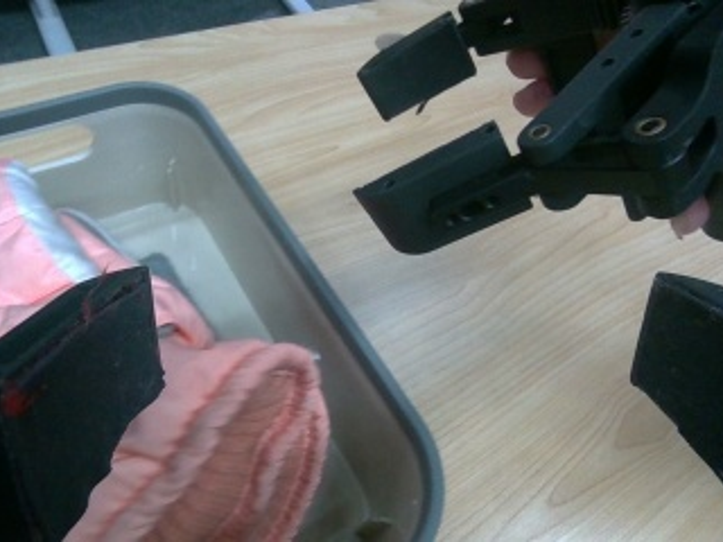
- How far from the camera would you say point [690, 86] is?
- 9.5 cm
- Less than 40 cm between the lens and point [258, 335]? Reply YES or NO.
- YES
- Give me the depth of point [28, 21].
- 138.5 cm
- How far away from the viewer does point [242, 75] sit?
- 42.9 cm
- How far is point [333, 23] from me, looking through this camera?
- 50.2 cm
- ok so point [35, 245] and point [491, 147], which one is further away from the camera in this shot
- point [35, 245]
